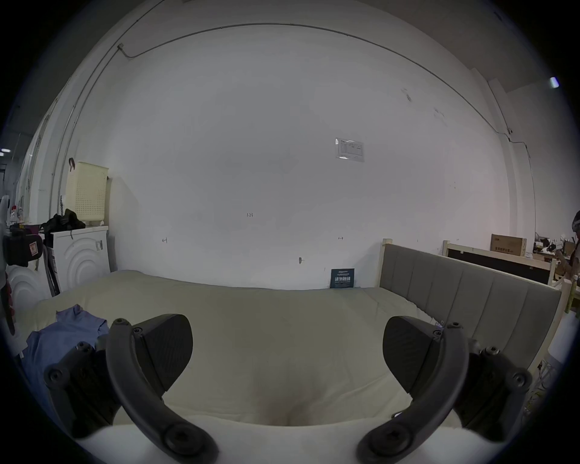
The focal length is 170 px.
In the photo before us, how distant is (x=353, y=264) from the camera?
1.168 meters

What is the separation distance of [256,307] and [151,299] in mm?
579

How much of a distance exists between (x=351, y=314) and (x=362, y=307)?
0.102 m

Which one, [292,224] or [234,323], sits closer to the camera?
[234,323]

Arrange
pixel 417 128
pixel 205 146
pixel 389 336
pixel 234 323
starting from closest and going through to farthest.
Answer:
1. pixel 389 336
2. pixel 234 323
3. pixel 205 146
4. pixel 417 128

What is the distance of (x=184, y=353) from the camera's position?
2.49 inches

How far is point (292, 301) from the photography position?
0.904 meters

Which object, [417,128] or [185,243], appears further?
[417,128]

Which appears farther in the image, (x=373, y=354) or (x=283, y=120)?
(x=283, y=120)

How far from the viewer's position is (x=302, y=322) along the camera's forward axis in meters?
0.689

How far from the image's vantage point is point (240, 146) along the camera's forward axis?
1.038 metres

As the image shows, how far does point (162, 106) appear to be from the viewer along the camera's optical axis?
3.037ft

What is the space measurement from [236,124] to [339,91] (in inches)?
34.14

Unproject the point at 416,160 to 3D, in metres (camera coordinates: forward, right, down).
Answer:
(1.163, 1.110, -0.630)

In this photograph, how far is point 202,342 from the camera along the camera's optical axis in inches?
18.65

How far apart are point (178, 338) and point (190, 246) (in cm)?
117.6

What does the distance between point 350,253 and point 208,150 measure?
4.034 ft

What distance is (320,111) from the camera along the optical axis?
1.064 meters

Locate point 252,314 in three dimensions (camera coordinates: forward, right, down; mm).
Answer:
(734, -174, 383)

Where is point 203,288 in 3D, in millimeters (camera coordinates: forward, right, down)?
(967, -549, 356)

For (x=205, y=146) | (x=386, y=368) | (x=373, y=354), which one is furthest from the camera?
(x=205, y=146)

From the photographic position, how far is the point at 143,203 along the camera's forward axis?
3.263ft

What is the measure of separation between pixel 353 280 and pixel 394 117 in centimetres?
144.3
